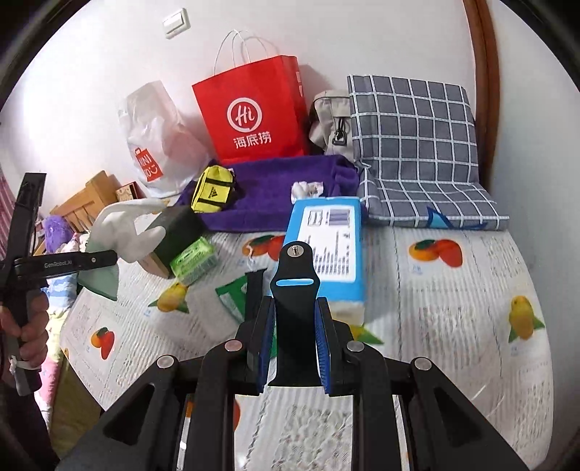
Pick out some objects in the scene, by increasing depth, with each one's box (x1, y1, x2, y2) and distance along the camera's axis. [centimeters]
blue white box: [284, 197, 365, 325], 25.4 cm
green packet: [215, 275, 277, 358], 27.7 cm
green packet: [170, 237, 217, 286], 31.6 cm
gray plaid cushion: [347, 76, 509, 230], 34.5 cm
black cardboard box: [139, 205, 206, 278], 35.1 cm
red paper bag: [193, 55, 309, 164], 41.8 cm
purple towel: [177, 155, 359, 233], 41.8 cm
yellow black pouch: [191, 165, 236, 213], 43.6 cm
beige backpack: [309, 90, 354, 162], 44.1 cm
white plastic bag: [118, 81, 210, 197], 44.7 cm

